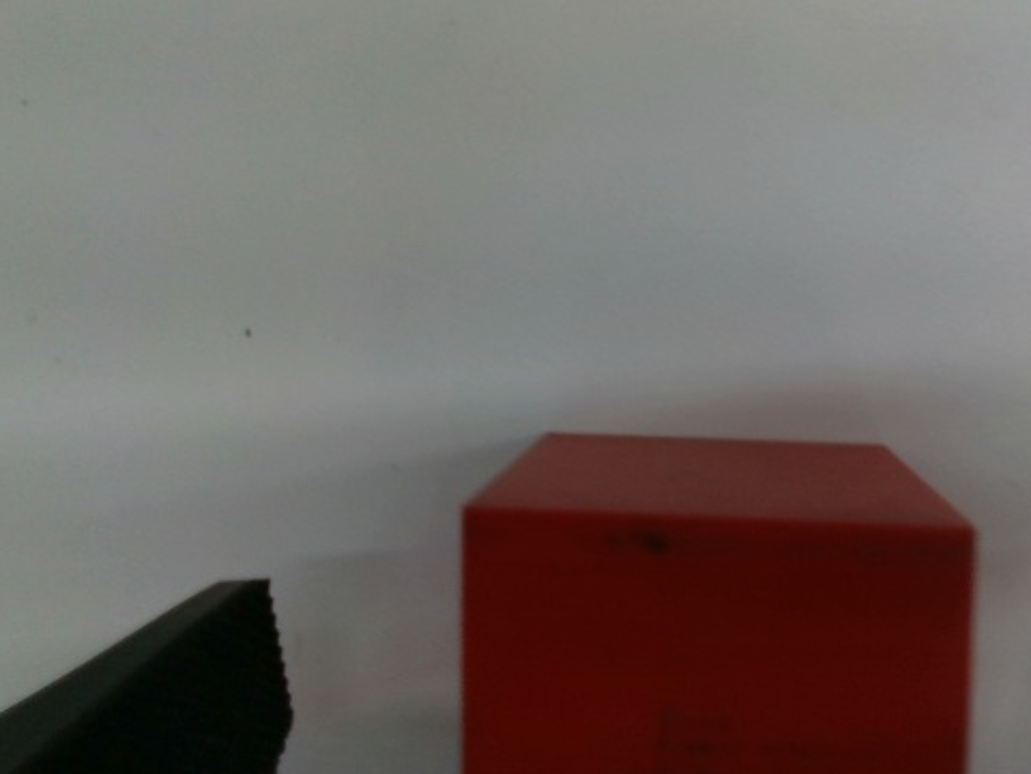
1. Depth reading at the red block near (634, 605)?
0.102 metres
